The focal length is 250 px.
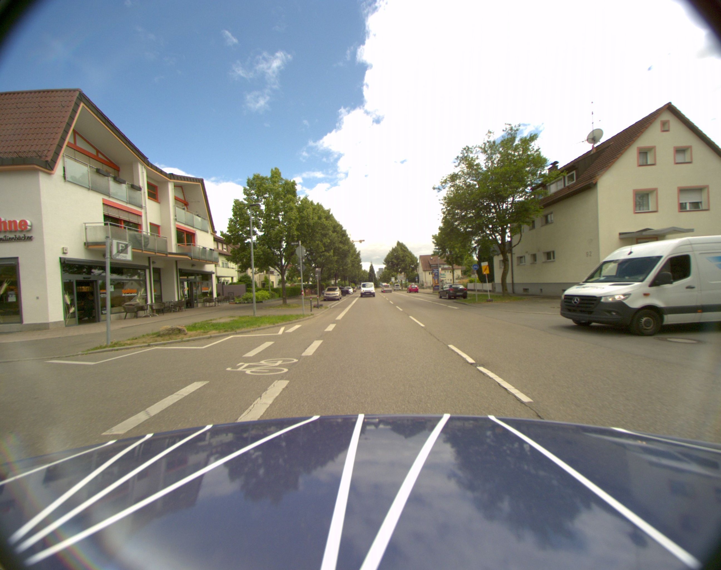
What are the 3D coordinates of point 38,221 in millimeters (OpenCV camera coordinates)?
(-13365, -2736, 10451)

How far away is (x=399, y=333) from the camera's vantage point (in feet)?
28.5

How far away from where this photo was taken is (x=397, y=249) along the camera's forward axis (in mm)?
64511

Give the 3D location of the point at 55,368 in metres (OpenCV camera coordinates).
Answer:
(-7.40, 1.93, 6.11)

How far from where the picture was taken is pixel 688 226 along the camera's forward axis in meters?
14.8

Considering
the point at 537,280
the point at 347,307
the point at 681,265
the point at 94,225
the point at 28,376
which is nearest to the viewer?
the point at 28,376

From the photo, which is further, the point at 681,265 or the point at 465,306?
the point at 465,306

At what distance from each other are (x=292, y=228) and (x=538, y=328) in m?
15.0

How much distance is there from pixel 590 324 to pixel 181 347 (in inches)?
471

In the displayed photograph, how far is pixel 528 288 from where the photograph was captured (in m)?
22.3

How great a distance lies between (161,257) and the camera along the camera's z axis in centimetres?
1549

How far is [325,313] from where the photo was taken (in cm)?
1548

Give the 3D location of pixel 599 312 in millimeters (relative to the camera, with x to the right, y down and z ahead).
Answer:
(6472, 668, 6887)

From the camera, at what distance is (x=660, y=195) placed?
14.8 meters

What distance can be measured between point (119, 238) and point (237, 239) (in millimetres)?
6957

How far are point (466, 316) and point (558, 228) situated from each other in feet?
39.9

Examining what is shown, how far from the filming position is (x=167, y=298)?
18152 millimetres

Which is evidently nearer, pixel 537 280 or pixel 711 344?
pixel 711 344

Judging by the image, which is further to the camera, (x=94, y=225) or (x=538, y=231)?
(x=538, y=231)

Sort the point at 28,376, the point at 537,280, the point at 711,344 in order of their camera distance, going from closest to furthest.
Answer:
the point at 28,376, the point at 711,344, the point at 537,280

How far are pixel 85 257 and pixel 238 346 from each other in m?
11.1

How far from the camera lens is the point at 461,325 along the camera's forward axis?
9.64m

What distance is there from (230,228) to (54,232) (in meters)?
9.17
